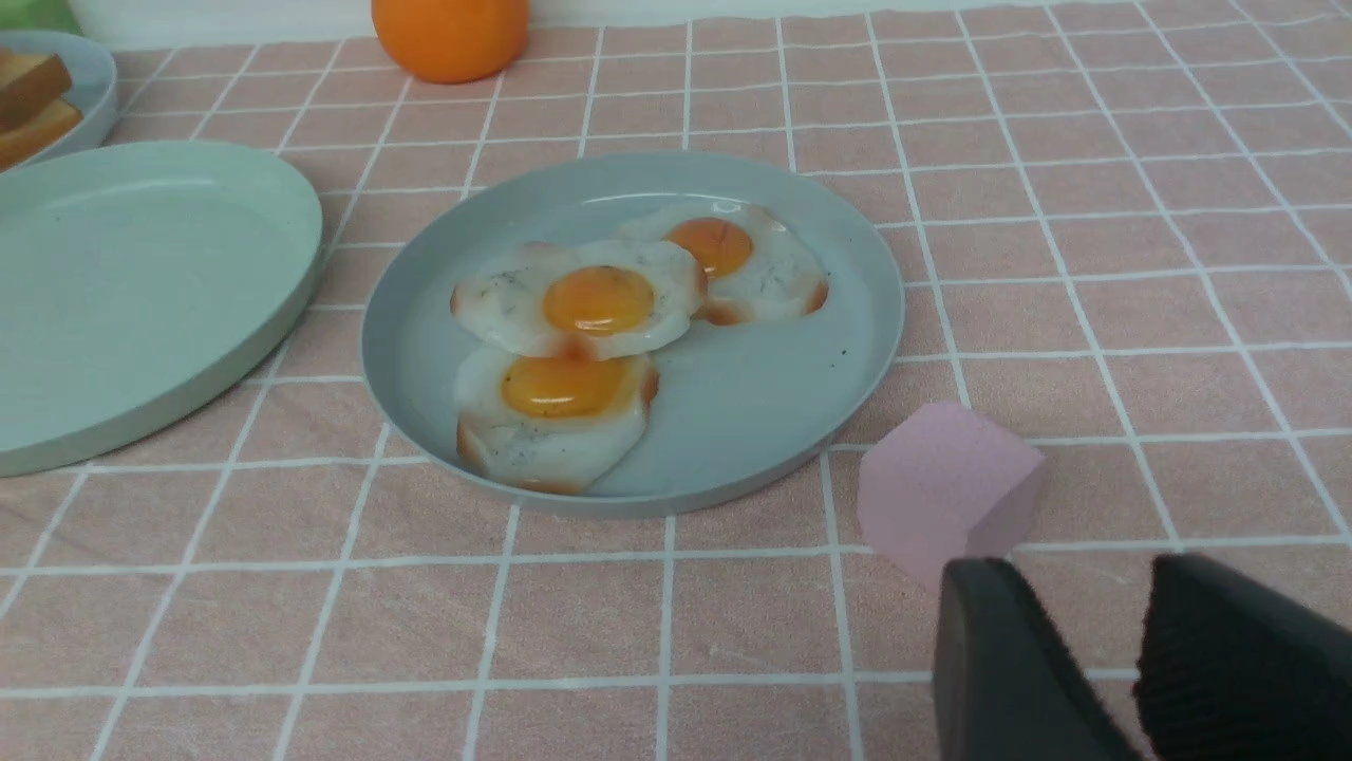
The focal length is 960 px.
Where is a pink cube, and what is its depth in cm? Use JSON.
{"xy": [951, 474], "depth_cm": 23.9}
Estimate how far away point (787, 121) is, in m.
0.429
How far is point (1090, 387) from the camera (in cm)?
30.3
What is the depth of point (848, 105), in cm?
43.5
